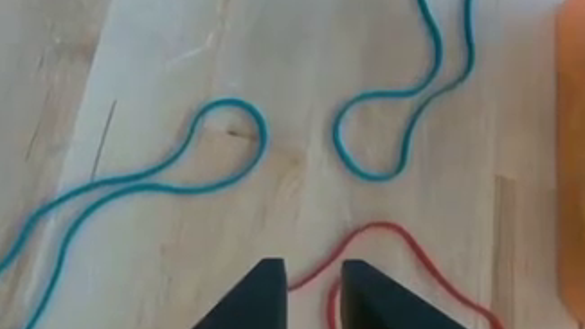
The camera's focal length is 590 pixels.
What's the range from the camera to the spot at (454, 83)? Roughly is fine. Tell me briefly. Its depth is about 11 in.
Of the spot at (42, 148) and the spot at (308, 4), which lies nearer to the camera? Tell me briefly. The spot at (42, 148) is in front.
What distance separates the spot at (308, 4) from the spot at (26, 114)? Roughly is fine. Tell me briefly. approx 5 in
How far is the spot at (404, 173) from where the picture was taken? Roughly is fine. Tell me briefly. About 10 in.
